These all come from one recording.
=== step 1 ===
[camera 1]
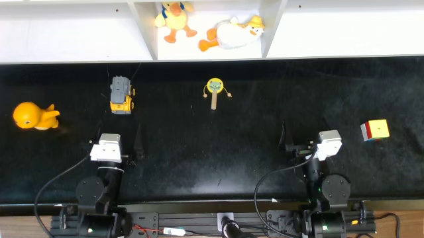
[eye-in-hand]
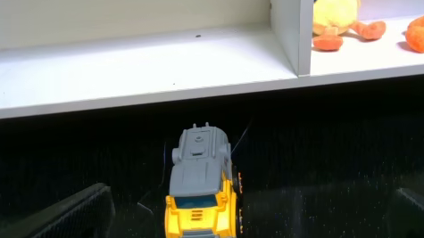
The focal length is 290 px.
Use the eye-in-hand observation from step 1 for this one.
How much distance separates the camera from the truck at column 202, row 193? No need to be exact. 22 cm
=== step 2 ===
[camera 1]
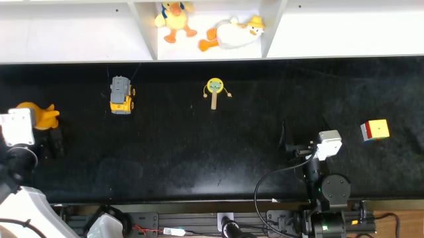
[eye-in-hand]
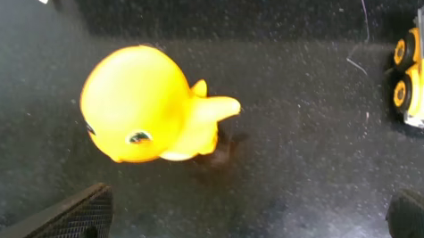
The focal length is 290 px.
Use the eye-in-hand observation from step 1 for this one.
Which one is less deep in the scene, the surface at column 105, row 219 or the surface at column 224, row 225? the surface at column 105, row 219
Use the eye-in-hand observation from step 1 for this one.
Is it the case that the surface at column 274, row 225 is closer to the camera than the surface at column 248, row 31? yes
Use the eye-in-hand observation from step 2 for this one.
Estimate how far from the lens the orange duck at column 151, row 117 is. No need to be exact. 16 cm
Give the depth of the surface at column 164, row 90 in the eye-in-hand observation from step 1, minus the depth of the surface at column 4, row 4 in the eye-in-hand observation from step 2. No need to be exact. -10 cm
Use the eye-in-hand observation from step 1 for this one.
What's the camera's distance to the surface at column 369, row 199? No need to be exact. 27 cm
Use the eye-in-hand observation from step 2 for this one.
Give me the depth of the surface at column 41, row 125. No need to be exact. 33 cm
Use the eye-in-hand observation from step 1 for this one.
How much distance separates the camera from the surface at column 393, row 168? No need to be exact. 30 cm
